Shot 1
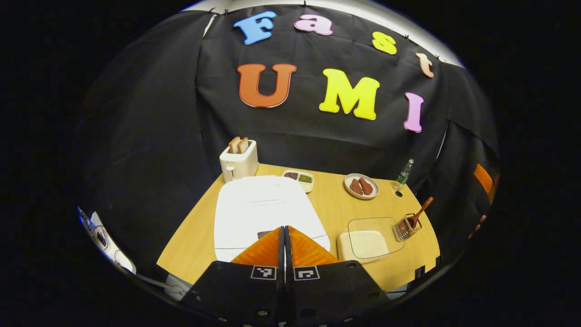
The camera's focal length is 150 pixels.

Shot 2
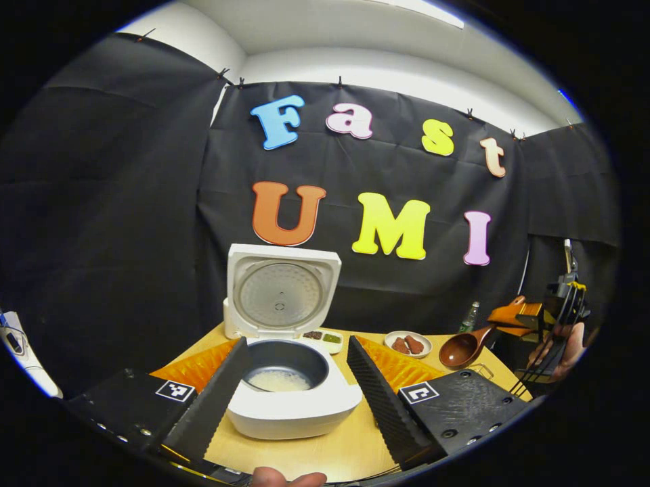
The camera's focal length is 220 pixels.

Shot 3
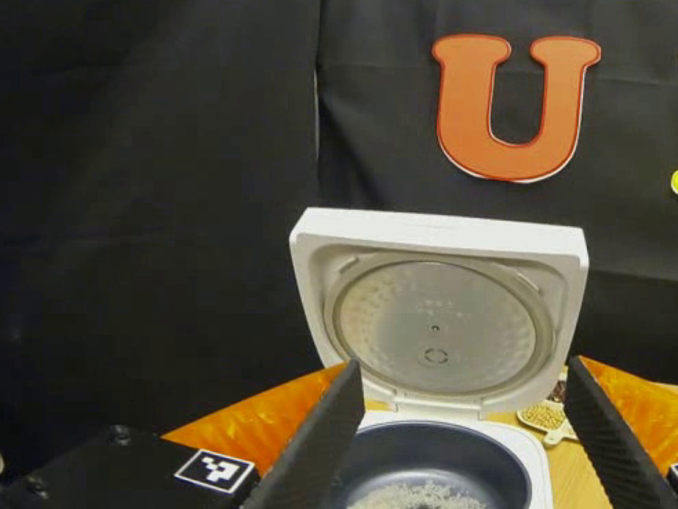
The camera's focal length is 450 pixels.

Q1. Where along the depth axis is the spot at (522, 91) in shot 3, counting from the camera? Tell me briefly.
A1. 64.9 cm or so.

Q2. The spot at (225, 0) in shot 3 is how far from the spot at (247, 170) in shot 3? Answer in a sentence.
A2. I get 37.4 cm.

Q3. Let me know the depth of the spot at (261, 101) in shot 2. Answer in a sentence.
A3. It's about 81.8 cm away.

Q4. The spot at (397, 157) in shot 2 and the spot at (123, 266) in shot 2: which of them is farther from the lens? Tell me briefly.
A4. Probably the spot at (397, 157) in shot 2.

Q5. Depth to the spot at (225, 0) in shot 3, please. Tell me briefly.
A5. Somewhere near 69.0 cm.

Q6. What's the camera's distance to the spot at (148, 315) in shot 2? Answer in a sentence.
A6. It's 59.4 cm away.

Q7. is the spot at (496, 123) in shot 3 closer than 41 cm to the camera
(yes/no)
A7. no

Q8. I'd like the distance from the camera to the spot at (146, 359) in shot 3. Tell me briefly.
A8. Estimated at 83.5 cm.

